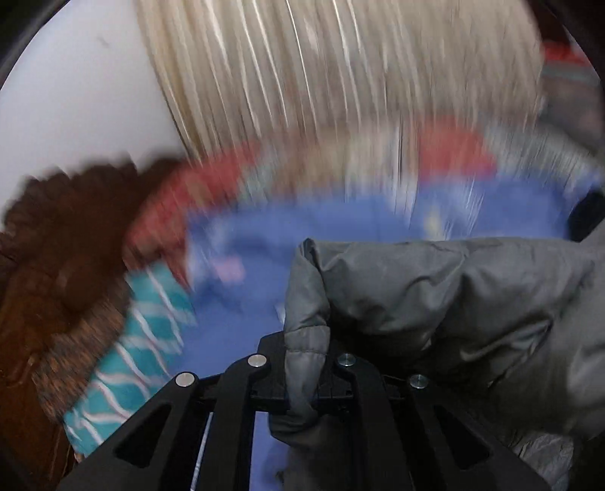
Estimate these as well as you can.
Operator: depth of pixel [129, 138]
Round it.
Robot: about 71 centimeters
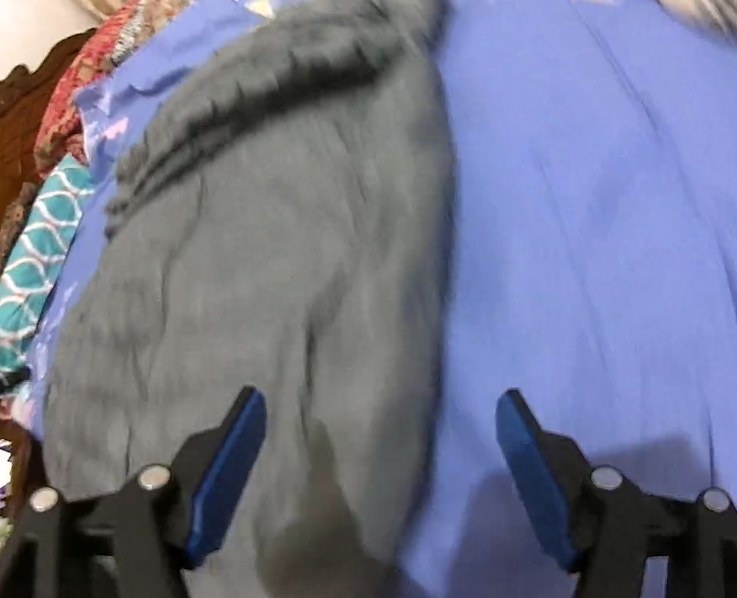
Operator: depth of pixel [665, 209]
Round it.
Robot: about 14 centimeters
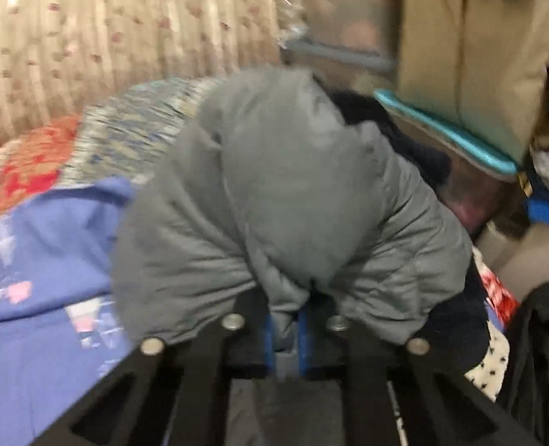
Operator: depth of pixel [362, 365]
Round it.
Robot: about 6 centimeters
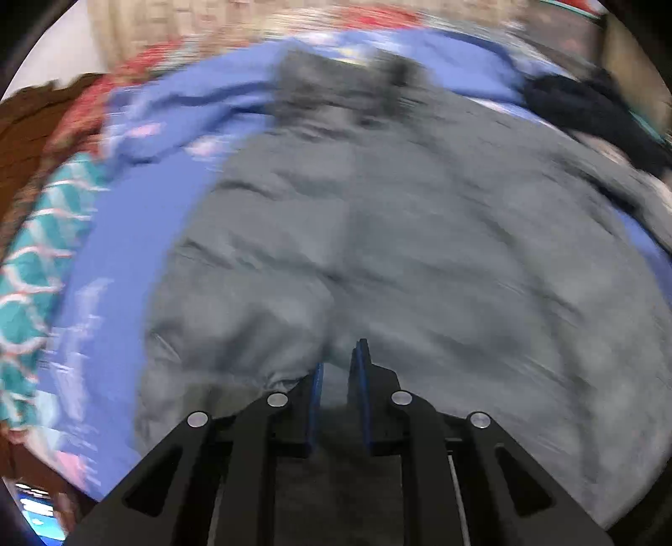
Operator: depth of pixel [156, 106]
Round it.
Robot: about 38 centimeters
